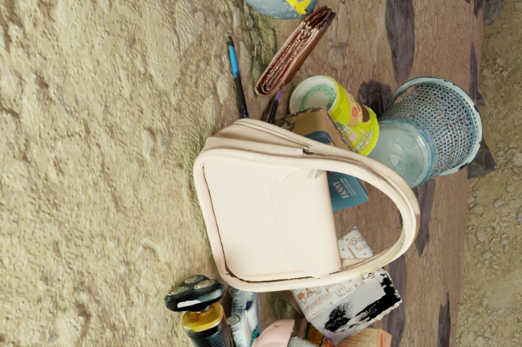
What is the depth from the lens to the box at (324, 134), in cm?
87.4
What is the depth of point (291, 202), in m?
0.625
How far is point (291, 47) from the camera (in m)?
0.789
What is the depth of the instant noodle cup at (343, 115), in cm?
92.6
